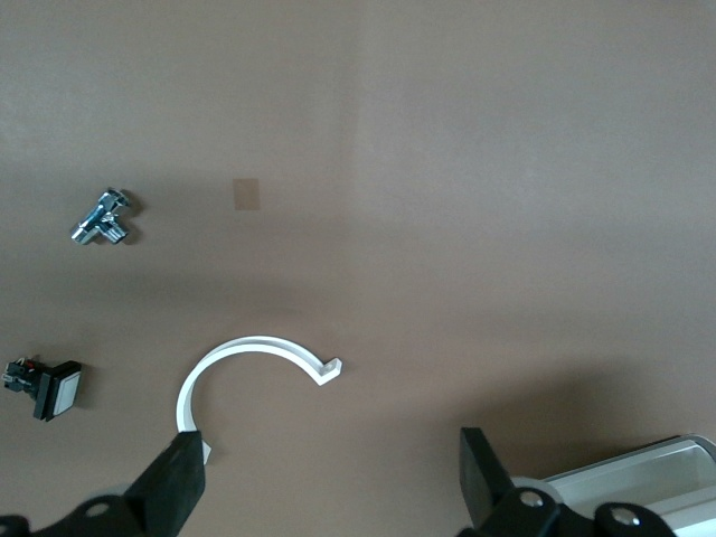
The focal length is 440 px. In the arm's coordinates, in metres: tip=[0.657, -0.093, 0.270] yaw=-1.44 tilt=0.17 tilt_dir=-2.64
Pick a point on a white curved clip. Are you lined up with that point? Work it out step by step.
White curved clip: at (251, 345)
Spot straight below the gripper: (333, 267)
Offset right in the picture ≈ -0.084 m
Offset up in the picture ≈ -0.074 m
Picture right, in the arm's axes = (cos(yaw), sin(yaw)) = (cos(-1.44), sin(-1.44)) = (0.130, -0.991)
Picture up, in the arm's axes = (-sin(yaw), cos(yaw)) = (0.991, 0.130)
Move = offset right × picture right + offset up × picture up = -0.084 × (0.130, -0.991) + (-0.074) × (0.991, 0.130) = (-0.084, 0.074) m
New position = tip + move = (0.657, -0.093) + (-0.084, 0.074) = (0.573, -0.019) m
Distance to move = √((-0.084)² + 0.074²) = 0.112 m
Lined up (within 0.02 m)? 0.112 ≥ 0.02, so no
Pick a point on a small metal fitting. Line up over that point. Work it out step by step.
Small metal fitting: at (103, 218)
Spot straight below the gripper: (333, 267)
Offset right in the picture ≈ -0.209 m
Offset up in the picture ≈ 0.056 m
Picture right, in the arm's axes = (cos(yaw), sin(yaw)) = (cos(-1.44), sin(-1.44)) = (0.130, -0.991)
Picture up, in the arm's axes = (-sin(yaw), cos(yaw)) = (0.991, 0.130)
Move = offset right × picture right + offset up × picture up = -0.209 × (0.130, -0.991) + 0.056 × (0.991, 0.130) = (0.028, 0.214) m
New position = tip + move = (0.657, -0.093) + (0.028, 0.214) = (0.685, 0.121) m
Distance to move = √(0.028² + 0.214²) = 0.216 m
Already lined up (within 0.02 m)? 0.216 ≥ 0.02, so no
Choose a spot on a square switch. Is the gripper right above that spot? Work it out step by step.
Square switch: at (46, 387)
Spot straight below the gripper: (333, 267)
Offset right in the picture ≈ -0.274 m
Offset up in the picture ≈ -0.099 m
Picture right, in the arm's axes = (cos(yaw), sin(yaw)) = (cos(-1.44), sin(-1.44)) = (0.130, -0.991)
Picture up, in the arm's axes = (-sin(yaw), cos(yaw)) = (0.991, 0.130)
Move = offset right × picture right + offset up × picture up = -0.274 × (0.130, -0.991) + (-0.099) × (0.991, 0.130) = (-0.134, 0.259) m
New position = tip + move = (0.657, -0.093) + (-0.134, 0.259) = (0.523, 0.166) m
Distance to move = √((-0.134)² + 0.259²) = 0.292 m
Lined up (within 0.02 m)? 0.292 ≥ 0.02, so no
